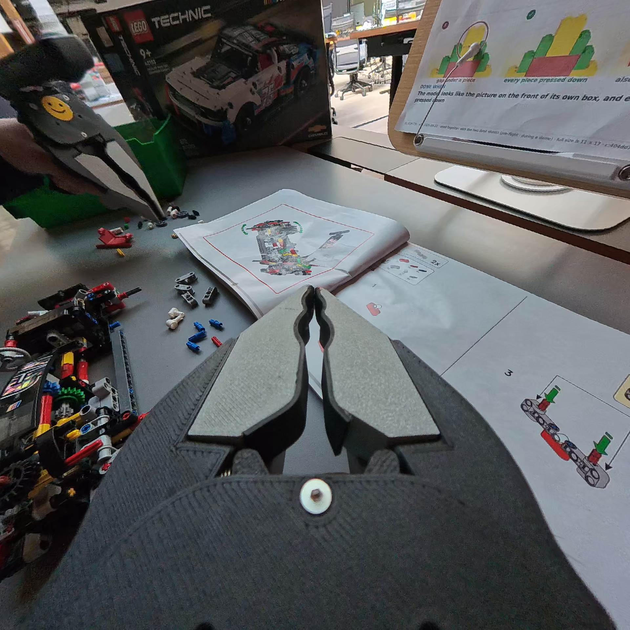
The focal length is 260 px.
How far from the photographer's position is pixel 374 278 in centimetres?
26.4

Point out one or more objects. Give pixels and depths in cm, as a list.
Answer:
- stand [532, 85]: 24.7 cm
- booklet [293, 245]: 31.4 cm

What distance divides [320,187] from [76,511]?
467 millimetres

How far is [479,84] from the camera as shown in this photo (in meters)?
0.276

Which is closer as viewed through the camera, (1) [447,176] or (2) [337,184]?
(1) [447,176]

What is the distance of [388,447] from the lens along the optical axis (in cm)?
6.3

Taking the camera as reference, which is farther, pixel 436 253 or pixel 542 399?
pixel 436 253

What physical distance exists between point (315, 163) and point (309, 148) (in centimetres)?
11.5

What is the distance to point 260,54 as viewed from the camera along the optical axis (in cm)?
54.0

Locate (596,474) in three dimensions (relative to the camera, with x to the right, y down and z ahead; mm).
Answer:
(146, 83, 137)

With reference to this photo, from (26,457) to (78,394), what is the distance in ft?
0.203

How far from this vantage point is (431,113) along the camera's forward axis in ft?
1.028

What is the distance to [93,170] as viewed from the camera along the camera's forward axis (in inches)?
12.53

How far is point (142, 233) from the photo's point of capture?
1.394 ft

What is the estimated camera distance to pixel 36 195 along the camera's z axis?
45.4cm

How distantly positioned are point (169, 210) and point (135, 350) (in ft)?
1.017

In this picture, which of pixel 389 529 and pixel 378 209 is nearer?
pixel 389 529

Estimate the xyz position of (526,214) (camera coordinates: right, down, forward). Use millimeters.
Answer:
(248, -119, 311)
